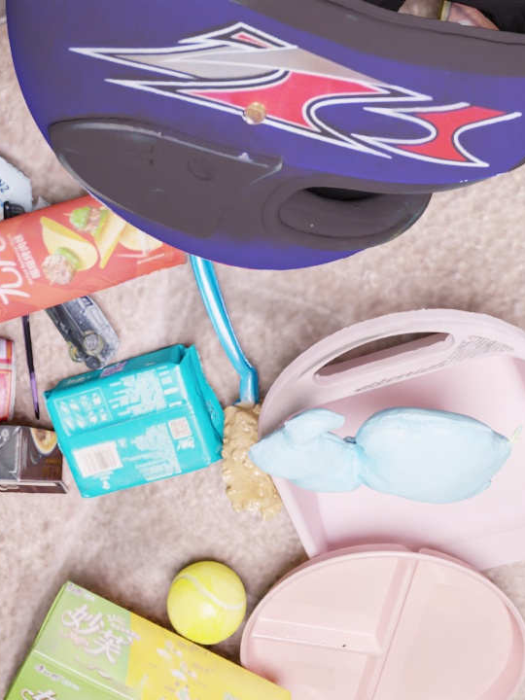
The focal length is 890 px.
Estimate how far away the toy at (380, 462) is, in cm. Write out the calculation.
Endpoints: (260, 439), (505, 463)
Actual span ≈ 15.8 cm
Span in the image = √((505 - 260)² + (463 - 439)²) = 246 px
Distance = focal length · actual span / span in the image = 890 · 15.8 / 246 = 57.2 cm
